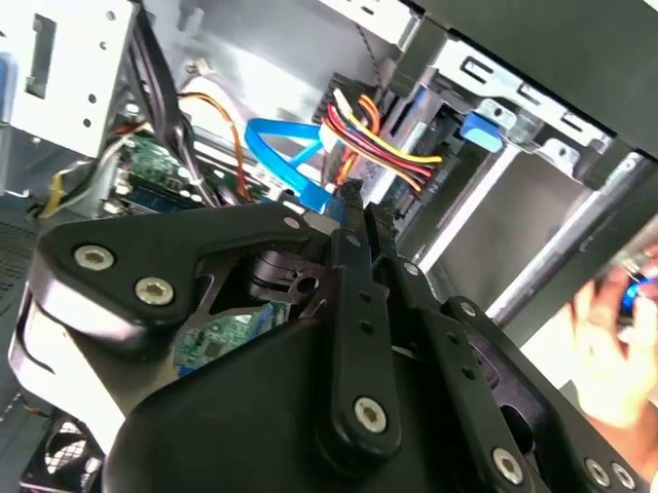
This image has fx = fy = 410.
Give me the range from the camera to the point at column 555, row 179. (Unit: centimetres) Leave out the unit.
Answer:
22
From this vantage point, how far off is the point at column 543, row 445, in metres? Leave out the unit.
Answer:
0.09
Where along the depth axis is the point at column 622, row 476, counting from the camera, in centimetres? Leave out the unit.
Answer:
8
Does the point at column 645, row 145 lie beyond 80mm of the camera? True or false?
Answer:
True
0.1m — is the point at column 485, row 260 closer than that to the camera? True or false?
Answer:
False
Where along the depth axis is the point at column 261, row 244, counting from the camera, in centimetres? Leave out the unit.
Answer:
10
